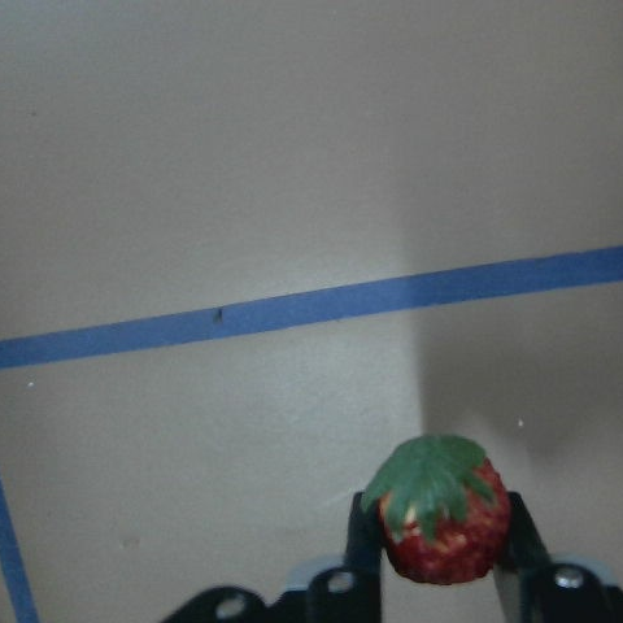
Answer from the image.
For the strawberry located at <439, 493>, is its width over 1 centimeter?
Yes.
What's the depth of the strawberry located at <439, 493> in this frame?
The depth of the strawberry located at <439, 493> is 4.9 inches.
